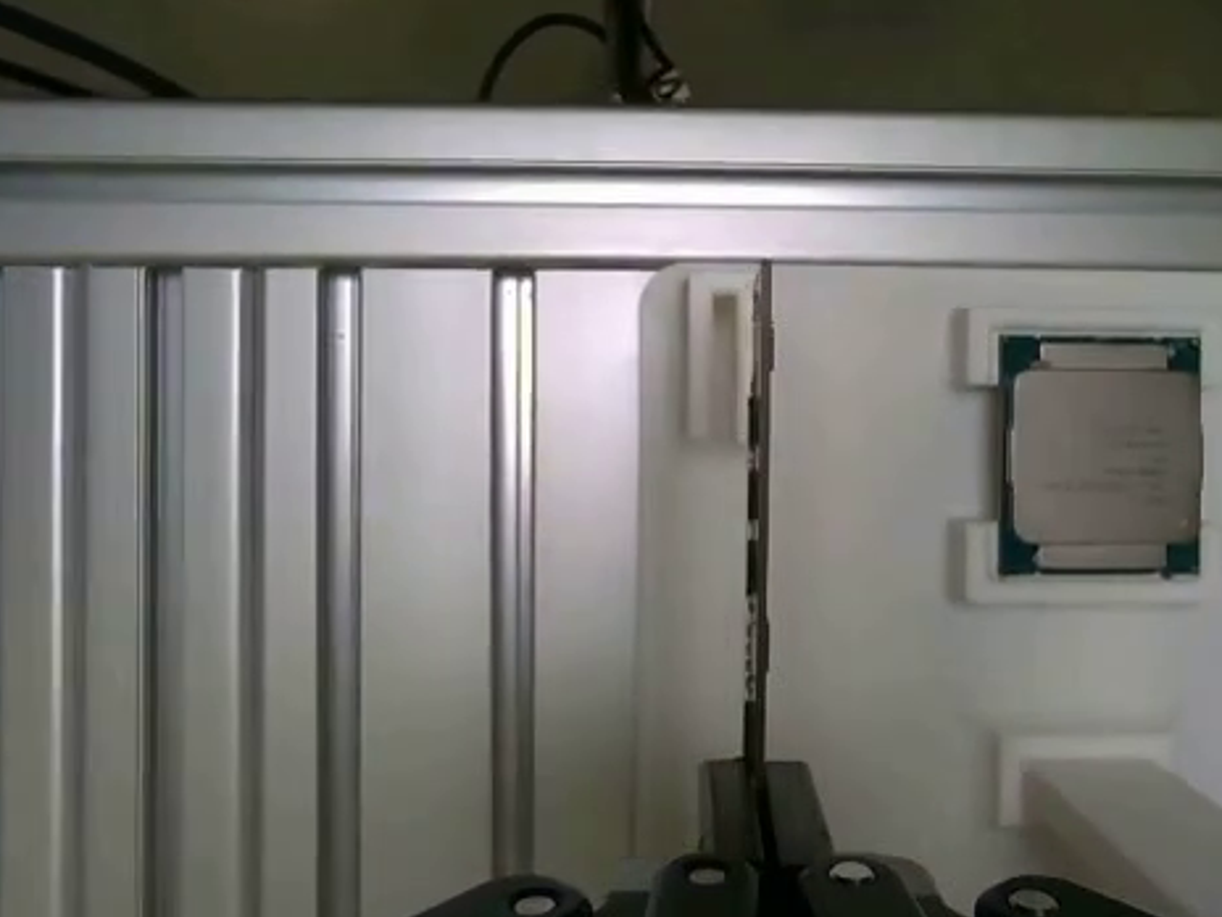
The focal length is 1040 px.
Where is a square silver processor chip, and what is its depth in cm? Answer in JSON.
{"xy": [1107, 444], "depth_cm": 21.7}
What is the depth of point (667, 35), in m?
1.081
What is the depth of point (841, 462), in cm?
22.8
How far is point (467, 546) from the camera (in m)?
0.232
